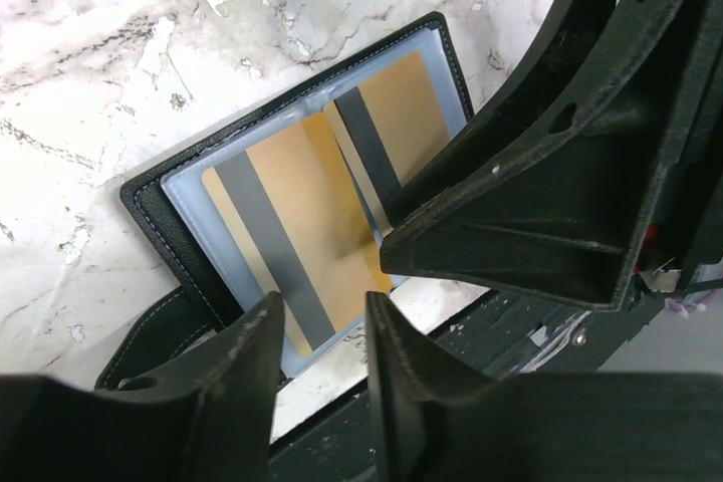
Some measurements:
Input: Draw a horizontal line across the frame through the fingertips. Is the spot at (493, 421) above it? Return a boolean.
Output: False.
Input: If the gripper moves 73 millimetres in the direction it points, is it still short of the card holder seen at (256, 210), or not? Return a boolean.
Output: False
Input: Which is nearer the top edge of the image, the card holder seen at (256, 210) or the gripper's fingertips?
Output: The card holder seen at (256, 210).
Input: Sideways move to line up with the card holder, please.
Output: Left: 26 millimetres.
